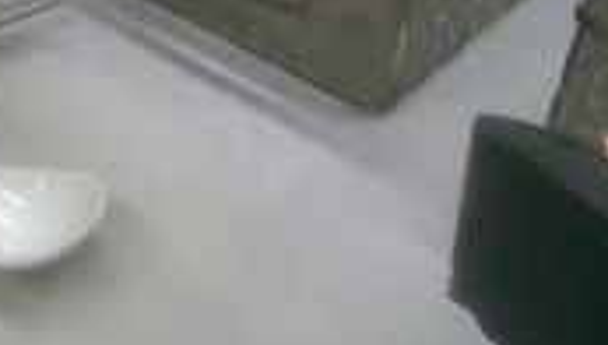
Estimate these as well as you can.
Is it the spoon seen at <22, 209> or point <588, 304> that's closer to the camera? Looks like point <588, 304>.
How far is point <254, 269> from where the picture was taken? I'd say 23.7 cm.
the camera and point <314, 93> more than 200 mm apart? Yes
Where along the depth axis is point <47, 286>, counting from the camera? 22.5 cm.
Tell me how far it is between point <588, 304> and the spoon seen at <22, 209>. That's roughly 19.2 cm.
